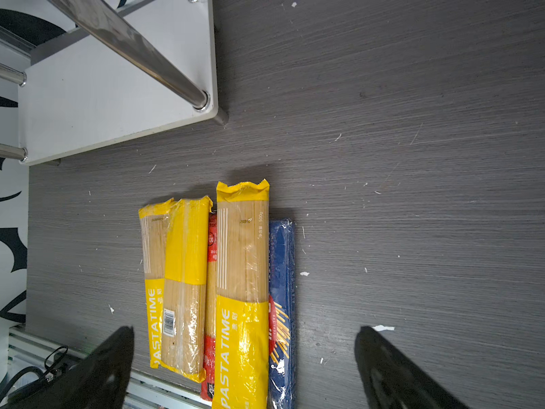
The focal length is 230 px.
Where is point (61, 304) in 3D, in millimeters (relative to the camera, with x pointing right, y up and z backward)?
(-513, -227, -507)

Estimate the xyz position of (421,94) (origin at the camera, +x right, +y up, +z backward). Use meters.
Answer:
(0.190, 0.132, -0.315)

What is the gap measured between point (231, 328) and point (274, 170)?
0.23 metres

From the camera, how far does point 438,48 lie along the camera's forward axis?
312 millimetres

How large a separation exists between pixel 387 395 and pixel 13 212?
881 mm

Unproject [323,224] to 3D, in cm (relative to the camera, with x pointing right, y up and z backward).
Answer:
(7.3, -2.7, -34.3)

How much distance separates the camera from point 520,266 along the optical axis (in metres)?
0.28

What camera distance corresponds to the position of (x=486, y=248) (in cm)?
29.0

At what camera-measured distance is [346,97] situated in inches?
13.41

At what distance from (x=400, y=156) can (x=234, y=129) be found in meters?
0.25

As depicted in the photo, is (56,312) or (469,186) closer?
(469,186)

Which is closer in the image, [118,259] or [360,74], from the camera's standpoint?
[360,74]

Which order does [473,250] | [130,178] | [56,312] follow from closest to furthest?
[473,250] < [130,178] < [56,312]

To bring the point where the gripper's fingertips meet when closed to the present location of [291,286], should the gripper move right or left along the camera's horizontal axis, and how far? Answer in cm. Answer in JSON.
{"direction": "right", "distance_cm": 3.3}

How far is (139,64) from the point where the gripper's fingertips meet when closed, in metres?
0.26

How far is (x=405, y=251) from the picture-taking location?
1.027 feet

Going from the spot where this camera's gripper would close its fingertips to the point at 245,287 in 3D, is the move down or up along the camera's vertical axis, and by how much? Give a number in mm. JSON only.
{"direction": "down", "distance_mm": 55}

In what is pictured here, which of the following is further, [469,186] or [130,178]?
[130,178]

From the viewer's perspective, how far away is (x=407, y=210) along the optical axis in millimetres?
314

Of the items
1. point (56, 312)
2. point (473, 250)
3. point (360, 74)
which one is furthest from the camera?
point (56, 312)

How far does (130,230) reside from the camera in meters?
0.45

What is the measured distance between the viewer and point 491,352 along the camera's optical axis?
0.28 metres

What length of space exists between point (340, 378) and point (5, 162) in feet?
2.92

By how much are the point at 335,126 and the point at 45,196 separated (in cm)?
71.7

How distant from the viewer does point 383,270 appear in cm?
32.0

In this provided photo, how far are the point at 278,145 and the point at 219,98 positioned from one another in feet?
0.46

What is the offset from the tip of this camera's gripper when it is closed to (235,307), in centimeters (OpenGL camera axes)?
(-4.4, -8.2, -21.9)
